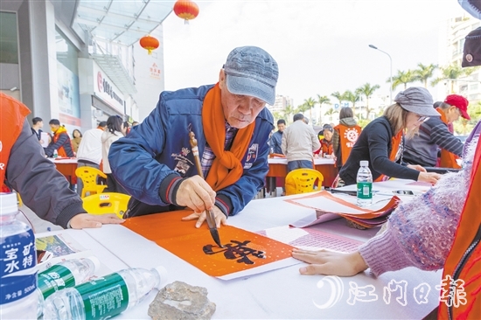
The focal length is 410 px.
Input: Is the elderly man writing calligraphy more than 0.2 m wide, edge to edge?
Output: Yes
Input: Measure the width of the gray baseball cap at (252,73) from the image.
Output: 0.18 m
